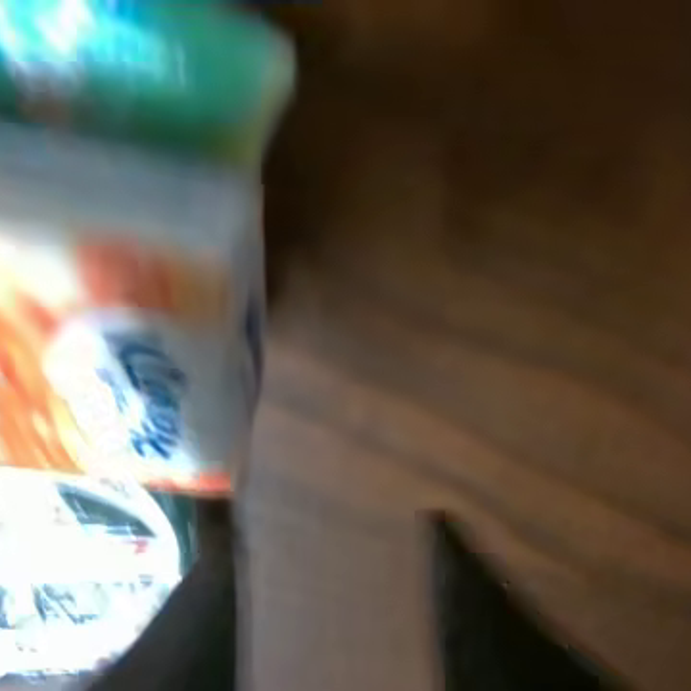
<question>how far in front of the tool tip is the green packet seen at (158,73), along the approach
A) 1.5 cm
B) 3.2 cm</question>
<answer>B</answer>
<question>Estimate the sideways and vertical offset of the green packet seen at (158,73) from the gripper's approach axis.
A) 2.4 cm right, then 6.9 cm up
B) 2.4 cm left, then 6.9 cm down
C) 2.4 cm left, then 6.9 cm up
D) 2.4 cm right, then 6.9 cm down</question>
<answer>C</answer>
